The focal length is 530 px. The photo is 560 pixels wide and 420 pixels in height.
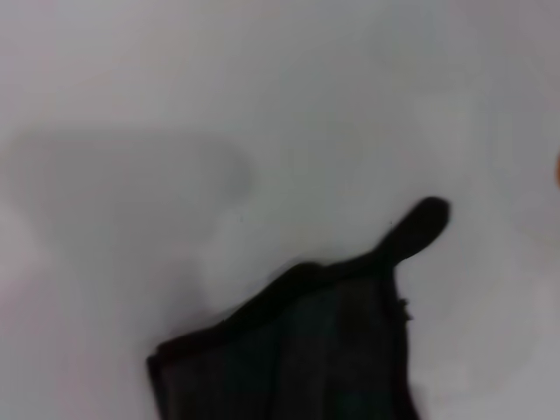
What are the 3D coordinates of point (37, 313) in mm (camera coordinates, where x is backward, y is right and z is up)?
(-223, -98, -42)

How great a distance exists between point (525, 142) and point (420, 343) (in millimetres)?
123

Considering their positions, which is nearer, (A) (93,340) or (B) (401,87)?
(A) (93,340)

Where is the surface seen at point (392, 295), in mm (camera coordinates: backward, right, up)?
(-251, 56, -39)

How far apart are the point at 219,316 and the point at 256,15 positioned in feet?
0.491

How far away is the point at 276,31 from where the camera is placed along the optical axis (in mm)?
270

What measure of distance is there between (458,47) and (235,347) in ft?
0.644

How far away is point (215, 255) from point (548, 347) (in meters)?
0.169

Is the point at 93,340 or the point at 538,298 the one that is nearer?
the point at 93,340

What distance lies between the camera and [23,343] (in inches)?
8.65

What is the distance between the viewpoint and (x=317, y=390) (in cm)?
22.7

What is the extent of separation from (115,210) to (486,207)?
181mm

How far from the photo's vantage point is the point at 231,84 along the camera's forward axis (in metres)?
0.259

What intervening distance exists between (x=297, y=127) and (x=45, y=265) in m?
0.130

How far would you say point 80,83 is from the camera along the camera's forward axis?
9.62 inches

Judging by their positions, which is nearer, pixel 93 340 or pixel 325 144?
pixel 93 340

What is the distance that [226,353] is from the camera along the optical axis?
228 mm

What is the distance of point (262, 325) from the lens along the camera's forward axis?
233 mm

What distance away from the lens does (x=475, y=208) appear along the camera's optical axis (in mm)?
272

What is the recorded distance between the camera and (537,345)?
26.4 centimetres

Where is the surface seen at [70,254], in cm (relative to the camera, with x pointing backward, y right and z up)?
(-23.0, -8.7, -1.8)
